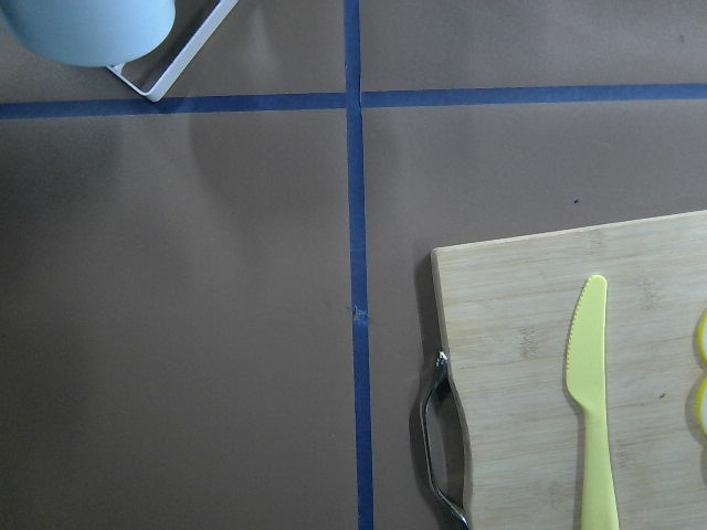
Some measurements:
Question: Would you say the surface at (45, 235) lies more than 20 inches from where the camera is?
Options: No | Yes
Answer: No

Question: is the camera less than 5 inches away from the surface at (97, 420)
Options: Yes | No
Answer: No

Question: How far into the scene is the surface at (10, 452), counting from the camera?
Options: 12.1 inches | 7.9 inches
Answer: 12.1 inches

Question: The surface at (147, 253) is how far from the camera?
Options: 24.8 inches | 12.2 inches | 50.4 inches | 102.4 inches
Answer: 12.2 inches

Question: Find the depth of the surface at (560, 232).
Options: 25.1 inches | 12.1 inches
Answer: 12.1 inches

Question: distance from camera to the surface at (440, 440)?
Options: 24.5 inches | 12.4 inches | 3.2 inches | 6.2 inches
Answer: 12.4 inches

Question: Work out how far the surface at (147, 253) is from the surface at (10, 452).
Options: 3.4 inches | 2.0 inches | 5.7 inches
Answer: 5.7 inches

